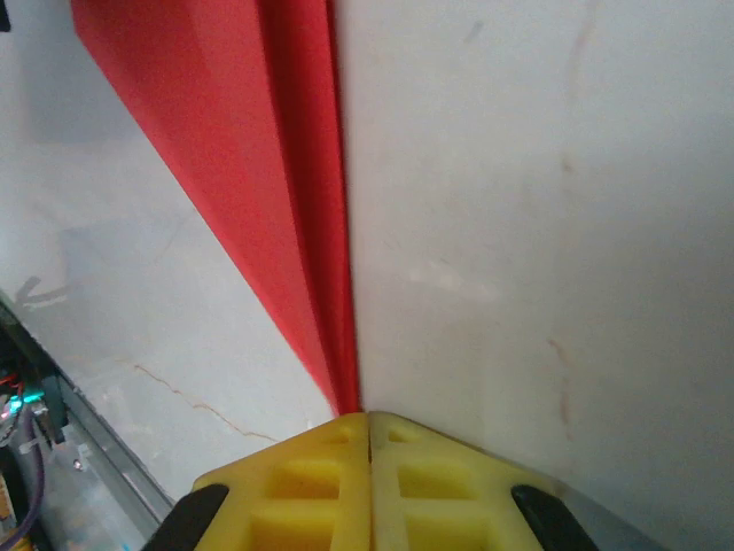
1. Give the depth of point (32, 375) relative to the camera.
It's 12.8 in away.
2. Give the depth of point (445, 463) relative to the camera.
It's 2.8 in away.
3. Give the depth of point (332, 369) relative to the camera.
It's 3.6 in away.
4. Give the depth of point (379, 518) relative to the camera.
It's 2.3 in away.
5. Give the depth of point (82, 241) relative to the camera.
It's 7.5 in away.
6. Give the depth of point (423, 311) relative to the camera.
It's 3.0 in away.
